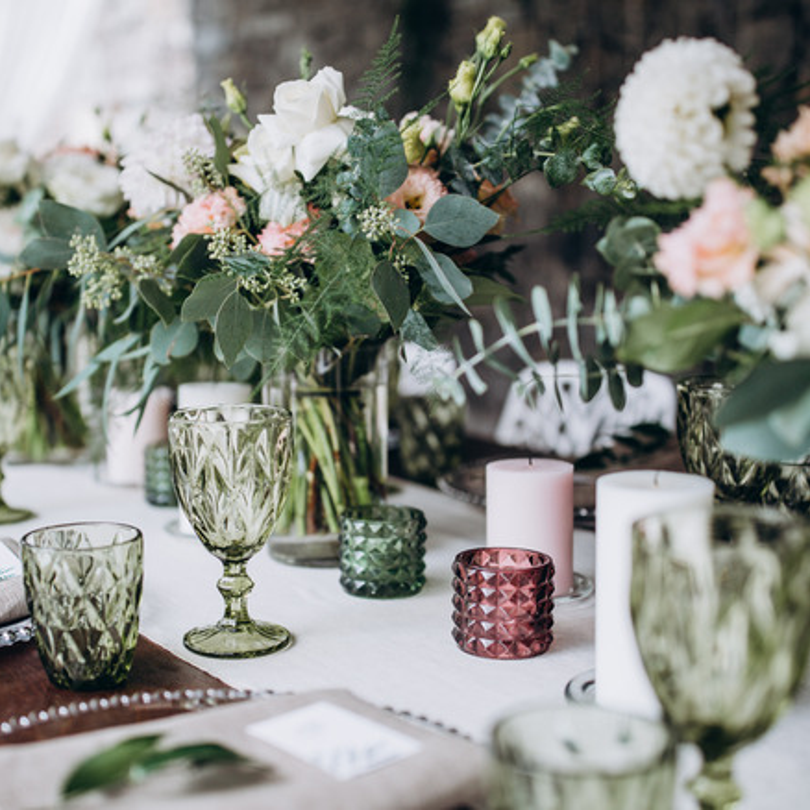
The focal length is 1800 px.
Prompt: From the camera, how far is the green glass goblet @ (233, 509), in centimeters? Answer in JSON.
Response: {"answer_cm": 116.8}

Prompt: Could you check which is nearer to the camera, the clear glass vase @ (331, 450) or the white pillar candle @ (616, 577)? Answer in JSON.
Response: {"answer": "white pillar candle"}

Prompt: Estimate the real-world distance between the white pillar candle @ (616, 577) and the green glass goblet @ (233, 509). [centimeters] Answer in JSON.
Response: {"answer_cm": 26.2}

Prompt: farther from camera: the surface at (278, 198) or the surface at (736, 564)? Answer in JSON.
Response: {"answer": "surface at (278, 198)"}

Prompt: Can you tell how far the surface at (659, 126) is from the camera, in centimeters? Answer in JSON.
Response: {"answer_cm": 97.2}

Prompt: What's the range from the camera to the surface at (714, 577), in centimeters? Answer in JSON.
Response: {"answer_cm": 88.3}

